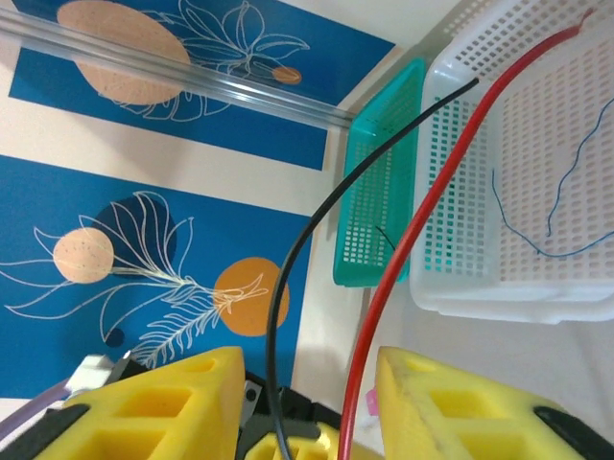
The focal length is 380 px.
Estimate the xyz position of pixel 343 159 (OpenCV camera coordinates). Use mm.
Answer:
(90, -163, 875)

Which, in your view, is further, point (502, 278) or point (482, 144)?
point (482, 144)

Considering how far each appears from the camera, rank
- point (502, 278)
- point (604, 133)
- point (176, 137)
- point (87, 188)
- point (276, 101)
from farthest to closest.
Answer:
point (276, 101) > point (176, 137) > point (87, 188) > point (502, 278) > point (604, 133)

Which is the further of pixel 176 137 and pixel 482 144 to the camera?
pixel 176 137

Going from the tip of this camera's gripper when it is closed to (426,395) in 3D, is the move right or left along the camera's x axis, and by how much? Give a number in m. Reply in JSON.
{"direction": "right", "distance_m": 0.021}

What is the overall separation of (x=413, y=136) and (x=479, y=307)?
451 mm

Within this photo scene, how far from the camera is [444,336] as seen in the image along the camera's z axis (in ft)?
1.83

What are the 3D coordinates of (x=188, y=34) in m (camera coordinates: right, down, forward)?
(-0.204, -0.344, 0.656)

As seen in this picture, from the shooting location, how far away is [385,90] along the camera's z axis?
26.00 inches

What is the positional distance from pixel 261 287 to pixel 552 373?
530 millimetres

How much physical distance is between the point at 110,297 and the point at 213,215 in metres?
0.25

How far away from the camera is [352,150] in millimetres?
779

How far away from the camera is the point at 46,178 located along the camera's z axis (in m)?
0.69

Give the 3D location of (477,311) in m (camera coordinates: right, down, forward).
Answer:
(0.168, 0.080, 0.365)

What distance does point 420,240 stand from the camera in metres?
0.49

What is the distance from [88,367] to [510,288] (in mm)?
451

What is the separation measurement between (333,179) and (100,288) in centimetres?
52.6

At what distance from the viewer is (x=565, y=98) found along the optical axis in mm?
427

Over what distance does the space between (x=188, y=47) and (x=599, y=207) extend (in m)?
0.68

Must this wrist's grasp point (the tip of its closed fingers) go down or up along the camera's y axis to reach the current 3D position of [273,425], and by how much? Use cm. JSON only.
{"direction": "down", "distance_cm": 4.6}

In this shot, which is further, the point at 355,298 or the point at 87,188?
the point at 355,298

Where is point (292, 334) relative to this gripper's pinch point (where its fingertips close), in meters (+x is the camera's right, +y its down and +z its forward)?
(-0.029, 0.189, 0.704)

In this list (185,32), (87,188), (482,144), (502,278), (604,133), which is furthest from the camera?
(87,188)

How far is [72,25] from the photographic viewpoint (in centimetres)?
67.5

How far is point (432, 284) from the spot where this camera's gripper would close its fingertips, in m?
0.41

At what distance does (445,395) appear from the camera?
71mm

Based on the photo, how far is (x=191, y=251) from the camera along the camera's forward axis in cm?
75.2
